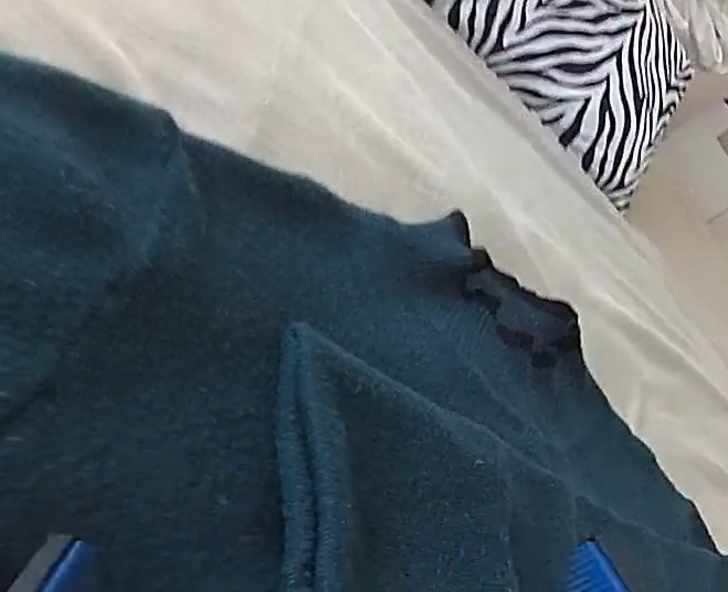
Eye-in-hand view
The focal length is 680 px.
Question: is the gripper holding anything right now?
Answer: no, there's nothing held between its fingers.

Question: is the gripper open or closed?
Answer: it's open, with its two blue-tipped fingers wide apart.

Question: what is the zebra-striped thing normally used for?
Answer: it looks like a pillow or cushion, so it's for resting on or decorating a bed.

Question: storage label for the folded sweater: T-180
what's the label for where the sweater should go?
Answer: the sweater should go to T-180.

Question: How far is the dark teal knitted sweater near (133, 473) to the spot at (518, 412) (cm)?
Answer: 20.4

